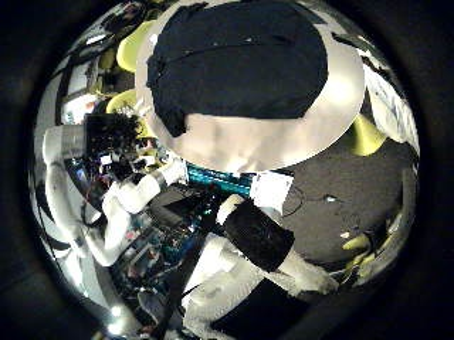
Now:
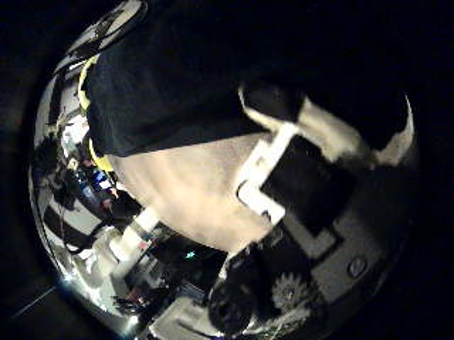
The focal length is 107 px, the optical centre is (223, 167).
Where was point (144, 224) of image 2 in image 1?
[166, 174]
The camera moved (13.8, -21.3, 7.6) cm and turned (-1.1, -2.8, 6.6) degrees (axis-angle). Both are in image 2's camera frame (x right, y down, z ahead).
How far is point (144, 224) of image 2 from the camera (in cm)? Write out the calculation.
Match in image 1: (166, 174)
Lens distortion: too large to triangulate
Estimated depth ~ 38.1 cm
